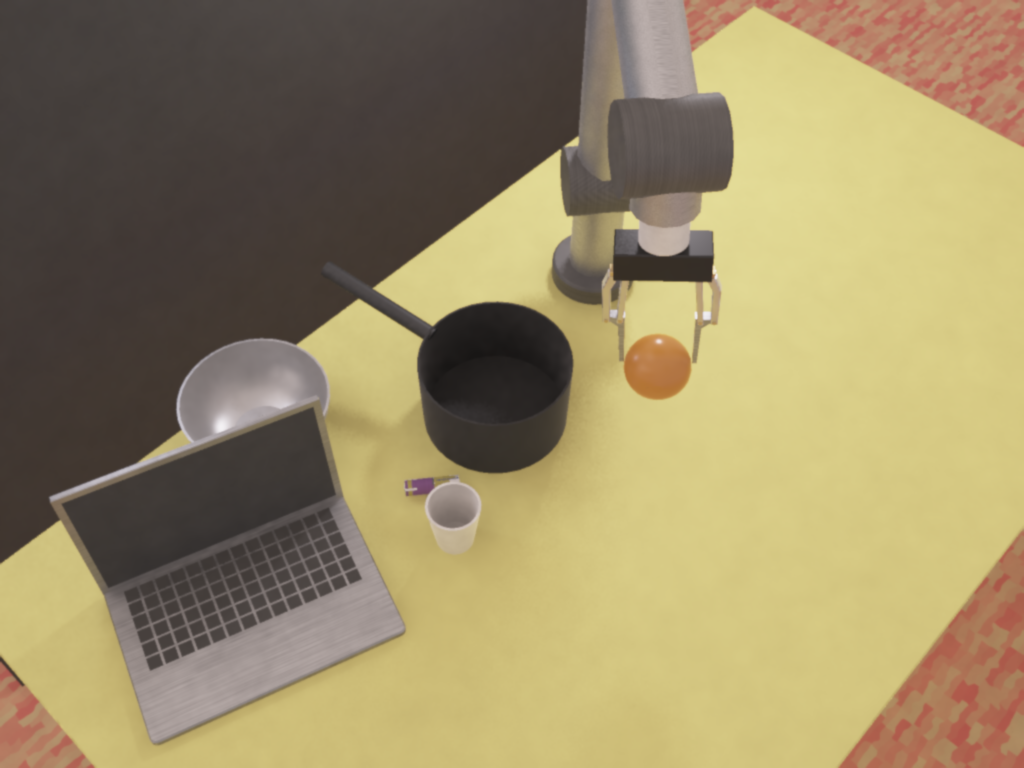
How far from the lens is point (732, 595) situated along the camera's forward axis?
55.37 inches

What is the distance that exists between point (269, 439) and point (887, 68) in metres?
2.47

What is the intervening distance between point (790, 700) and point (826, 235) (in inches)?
29.60

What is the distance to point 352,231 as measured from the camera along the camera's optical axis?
2.09m

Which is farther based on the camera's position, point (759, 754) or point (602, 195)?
point (602, 195)

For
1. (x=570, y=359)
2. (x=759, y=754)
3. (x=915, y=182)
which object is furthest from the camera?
(x=915, y=182)

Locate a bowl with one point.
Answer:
(247,385)

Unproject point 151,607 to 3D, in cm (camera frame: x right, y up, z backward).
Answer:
(-43.0, -26.6, -137.6)

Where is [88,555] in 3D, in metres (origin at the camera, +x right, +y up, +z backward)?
(-0.488, -0.197, -1.330)

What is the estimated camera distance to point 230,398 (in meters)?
1.55

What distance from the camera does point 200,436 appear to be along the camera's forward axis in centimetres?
149.6

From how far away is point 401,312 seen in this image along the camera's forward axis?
1507 mm

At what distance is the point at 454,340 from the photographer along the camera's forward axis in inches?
61.46

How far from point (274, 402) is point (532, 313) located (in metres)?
0.37

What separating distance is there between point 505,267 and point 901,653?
0.77 meters

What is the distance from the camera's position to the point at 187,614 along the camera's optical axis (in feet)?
4.50

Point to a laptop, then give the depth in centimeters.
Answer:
(230, 568), 140.8 centimeters

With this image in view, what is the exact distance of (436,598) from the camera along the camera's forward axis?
55.14 inches

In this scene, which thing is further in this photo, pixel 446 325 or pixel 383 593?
pixel 446 325
